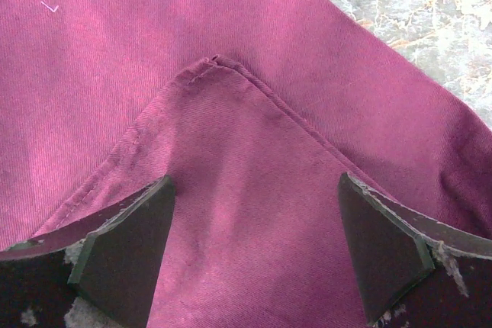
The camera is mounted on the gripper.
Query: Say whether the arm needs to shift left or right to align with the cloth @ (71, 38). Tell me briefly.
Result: The answer is left.
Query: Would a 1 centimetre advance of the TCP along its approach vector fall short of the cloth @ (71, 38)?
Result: Yes.
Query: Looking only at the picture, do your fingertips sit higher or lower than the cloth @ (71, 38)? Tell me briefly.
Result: The fingertips are lower in the picture.
